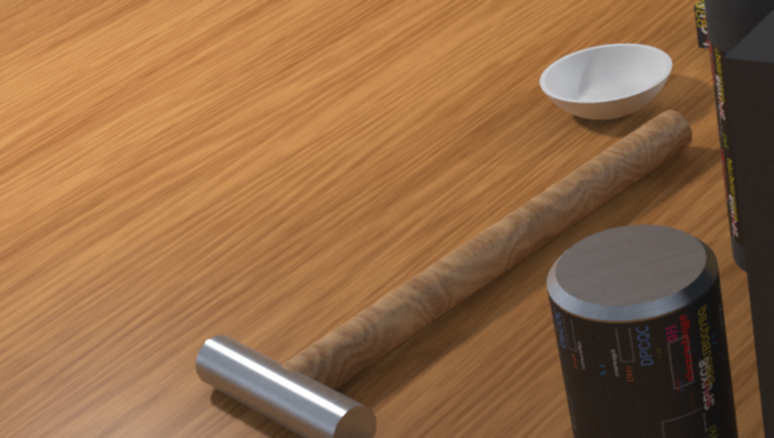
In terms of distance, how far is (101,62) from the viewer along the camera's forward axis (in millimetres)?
1251

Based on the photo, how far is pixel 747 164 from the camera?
54.5 cm

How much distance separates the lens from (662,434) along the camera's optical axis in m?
0.614

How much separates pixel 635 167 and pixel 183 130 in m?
0.351

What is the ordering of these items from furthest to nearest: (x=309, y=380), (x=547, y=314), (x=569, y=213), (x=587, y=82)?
(x=587, y=82), (x=569, y=213), (x=547, y=314), (x=309, y=380)

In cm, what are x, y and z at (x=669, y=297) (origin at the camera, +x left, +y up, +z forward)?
(-10.5, -2.9, 59.0)

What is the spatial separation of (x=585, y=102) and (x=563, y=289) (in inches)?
14.75

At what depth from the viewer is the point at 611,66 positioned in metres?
1.029

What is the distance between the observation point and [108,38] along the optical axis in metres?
1.294

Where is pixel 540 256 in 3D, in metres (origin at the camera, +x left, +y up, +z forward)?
(-0.084, -0.021, 0.868)

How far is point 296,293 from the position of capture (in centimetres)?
88.6

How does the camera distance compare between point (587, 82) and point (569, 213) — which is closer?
point (569, 213)

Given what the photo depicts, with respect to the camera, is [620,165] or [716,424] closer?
[716,424]

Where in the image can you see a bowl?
(607, 79)

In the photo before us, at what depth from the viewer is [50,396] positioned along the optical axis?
0.845m

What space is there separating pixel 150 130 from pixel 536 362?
1.425 feet

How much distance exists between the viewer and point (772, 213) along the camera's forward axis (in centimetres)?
54.9

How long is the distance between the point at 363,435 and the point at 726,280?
0.682 feet
